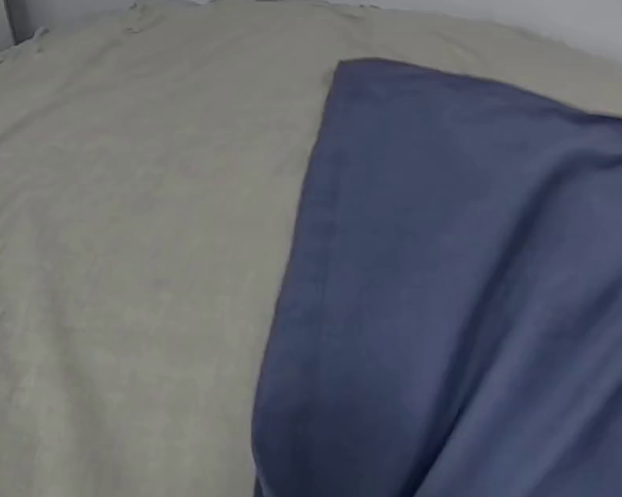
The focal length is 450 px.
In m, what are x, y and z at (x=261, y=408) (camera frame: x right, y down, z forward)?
(-0.018, 0.056, 0.152)

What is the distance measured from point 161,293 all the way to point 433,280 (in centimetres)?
12.6

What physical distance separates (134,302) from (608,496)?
0.215m

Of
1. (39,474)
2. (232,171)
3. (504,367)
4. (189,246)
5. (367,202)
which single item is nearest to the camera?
(39,474)

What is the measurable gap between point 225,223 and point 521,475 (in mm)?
184

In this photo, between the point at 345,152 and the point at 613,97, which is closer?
the point at 345,152

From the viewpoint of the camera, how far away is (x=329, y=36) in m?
0.574

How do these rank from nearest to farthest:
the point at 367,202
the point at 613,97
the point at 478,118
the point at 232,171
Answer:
the point at 367,202 < the point at 232,171 < the point at 478,118 < the point at 613,97

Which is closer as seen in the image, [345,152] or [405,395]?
[405,395]

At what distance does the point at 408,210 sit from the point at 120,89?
0.334 m

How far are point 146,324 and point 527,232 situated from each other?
0.204 metres

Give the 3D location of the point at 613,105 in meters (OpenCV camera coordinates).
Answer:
(0.348, -0.200, 0.460)

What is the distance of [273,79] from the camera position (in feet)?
1.377

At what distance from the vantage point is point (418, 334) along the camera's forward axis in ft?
0.603

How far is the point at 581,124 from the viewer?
38.0 centimetres

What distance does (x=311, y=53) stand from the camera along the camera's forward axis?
49.1 centimetres

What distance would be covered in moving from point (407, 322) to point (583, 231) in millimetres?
137

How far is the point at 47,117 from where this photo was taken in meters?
0.397

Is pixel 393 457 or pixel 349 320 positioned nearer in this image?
pixel 393 457

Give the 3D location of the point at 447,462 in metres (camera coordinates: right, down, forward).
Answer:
(0.047, 0.072, 0.138)

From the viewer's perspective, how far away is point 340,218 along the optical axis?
243mm

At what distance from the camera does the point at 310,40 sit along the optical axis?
545 millimetres

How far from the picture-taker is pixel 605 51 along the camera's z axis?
3.004 ft
